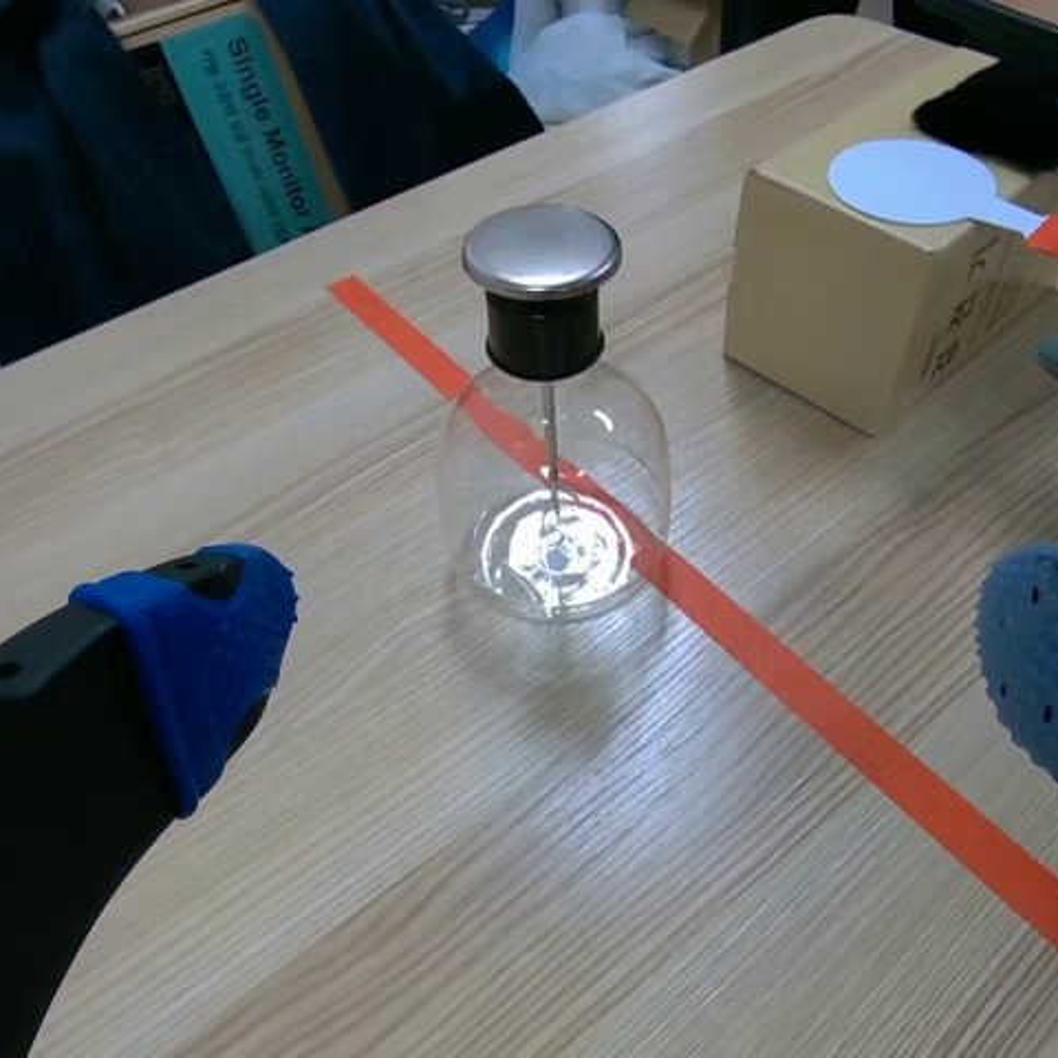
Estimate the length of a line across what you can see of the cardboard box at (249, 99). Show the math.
Actual size: about 7.1 cm
Edges: (197, 133), (290, 73)
Size in pixels = sqrt((290 - 197)^2 + (133 - 73)^2) = 111 px
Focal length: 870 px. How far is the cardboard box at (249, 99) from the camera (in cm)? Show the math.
Distance from the camera = focal length * actual size / size in pixels = 870 * 7.1 / 111 = 55.6 cm
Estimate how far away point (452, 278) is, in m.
0.51
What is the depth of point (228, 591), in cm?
9.8
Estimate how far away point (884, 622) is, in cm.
35.1
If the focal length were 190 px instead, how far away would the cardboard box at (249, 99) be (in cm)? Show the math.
Distance from the camera = focal length * actual size / size in pixels = 190 * 7.1 / 111 = 12.2 cm
